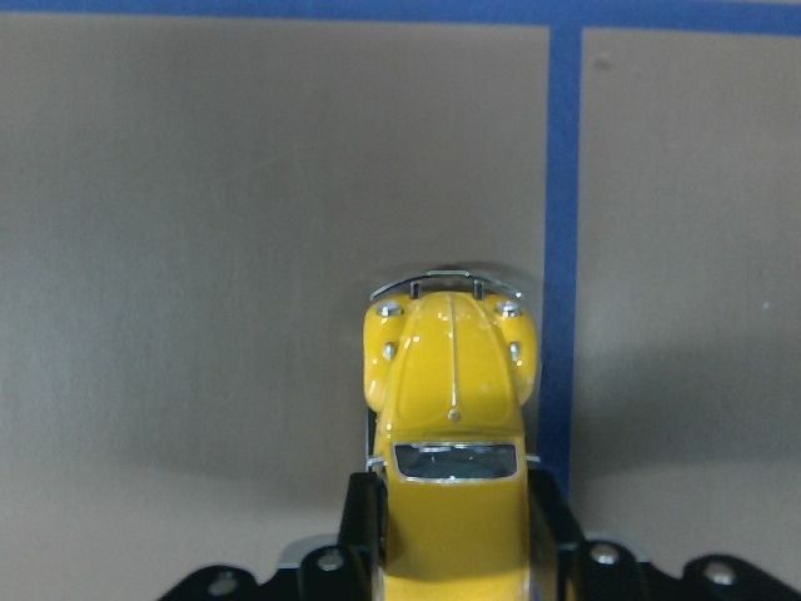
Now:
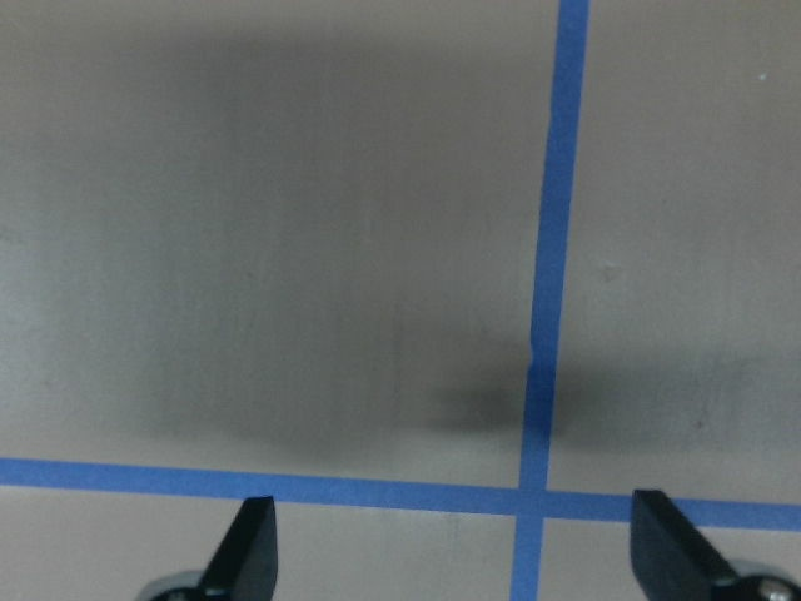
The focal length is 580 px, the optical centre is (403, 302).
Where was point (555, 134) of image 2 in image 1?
[545, 371]
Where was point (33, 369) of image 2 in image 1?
out of view
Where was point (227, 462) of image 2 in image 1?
out of view
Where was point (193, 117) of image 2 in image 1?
[145, 381]
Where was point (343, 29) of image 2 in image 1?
[306, 276]
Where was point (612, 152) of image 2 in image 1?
[608, 385]
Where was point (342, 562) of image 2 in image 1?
out of view
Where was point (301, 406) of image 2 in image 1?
out of view
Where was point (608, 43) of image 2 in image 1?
[597, 270]
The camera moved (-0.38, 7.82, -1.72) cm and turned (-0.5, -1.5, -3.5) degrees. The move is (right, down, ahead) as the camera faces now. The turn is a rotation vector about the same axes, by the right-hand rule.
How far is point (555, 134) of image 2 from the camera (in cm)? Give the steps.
In image 1: (545, 371)
Lens distortion: small
Corrected for the turn = (545, 371) rotated by (0.5, 1.5, 3.5) degrees = (557, 375)
Parallax in y = 375 - 134 = 241 px
Pixels from centre = 375 - 302 = 73 px
Depth = (focal length * move down - pixels from centre * move ahead) / parallax = (580 * 7.82 - 73 * (-1.72)) / 241 = (4535.6 - (-125.56)) / 241 = 4661.16 / 241 = 19.3 cm
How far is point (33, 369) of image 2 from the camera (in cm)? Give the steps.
In image 1: out of view, so can't triangulate
Depth ~ 19.6 cm
